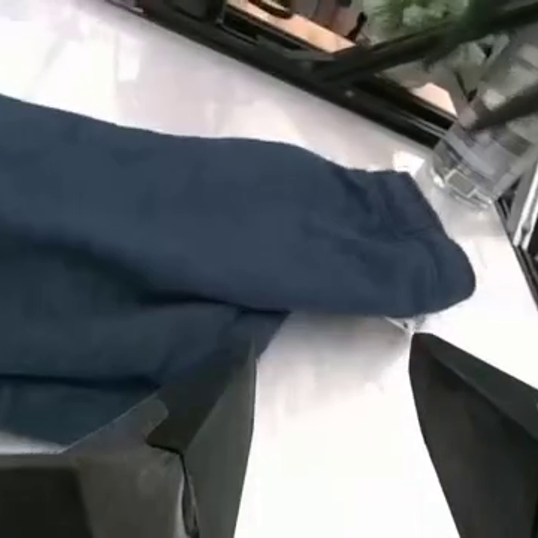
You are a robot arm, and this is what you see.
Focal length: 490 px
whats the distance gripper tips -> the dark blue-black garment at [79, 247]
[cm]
about 16.5 centimetres

